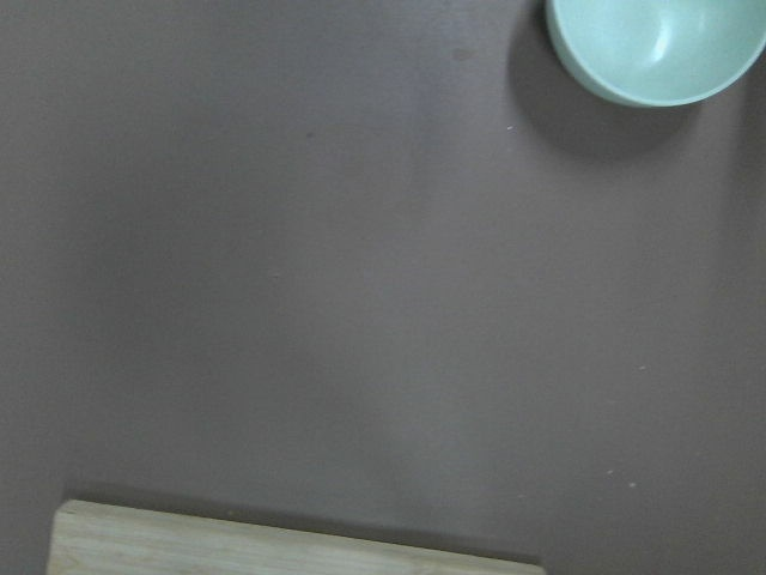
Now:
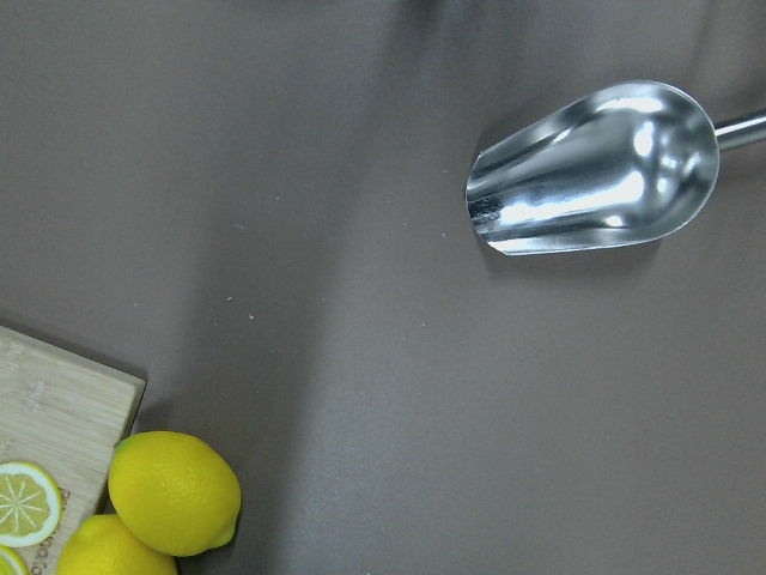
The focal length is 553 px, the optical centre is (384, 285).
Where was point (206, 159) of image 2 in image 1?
[571, 344]
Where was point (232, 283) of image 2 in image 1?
[612, 455]
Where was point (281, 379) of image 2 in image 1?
[671, 535]
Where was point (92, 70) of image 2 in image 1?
[447, 278]
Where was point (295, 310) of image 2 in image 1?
[675, 469]
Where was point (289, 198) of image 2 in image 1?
[655, 365]
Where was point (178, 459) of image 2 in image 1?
out of view
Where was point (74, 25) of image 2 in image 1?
[422, 238]
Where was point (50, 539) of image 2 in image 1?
out of view
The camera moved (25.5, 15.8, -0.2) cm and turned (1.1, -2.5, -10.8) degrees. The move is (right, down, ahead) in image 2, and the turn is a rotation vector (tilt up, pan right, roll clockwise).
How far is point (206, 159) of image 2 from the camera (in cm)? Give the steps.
In image 1: (571, 344)
Lens distortion: small
With the camera's turn undone = (571, 344) rotated by (-1.1, 2.5, 10.8) degrees = (583, 393)
Shift in x = 583 − 206 = 377 px
Pixels from centre = 583 − 384 = 199 px
Depth = (focal length × move right − pixels from centre × move ahead) / shift = (553 × 25.5 − 199 × (-0.2)) / 377 = (14101.5 − (-39.8)) / 377 = 14141.3 / 377 = 37.5 cm
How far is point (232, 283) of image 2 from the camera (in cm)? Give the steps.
In image 1: (612, 455)
Lens distortion: small
With the camera's turn undone = (612, 455) rotated by (-1.1, 2.5, 10.8) degrees = (604, 513)
Shift in x = 604 − 232 = 372 px
Pixels from centre = 604 − 384 = 220 px
Depth = (focal length × move right − pixels from centre × move ahead) / shift = (553 × 25.5 − 220 × (-0.2)) / 372 = (14101.5 − (-44)) / 372 = 14145.5 / 372 = 38.0 cm
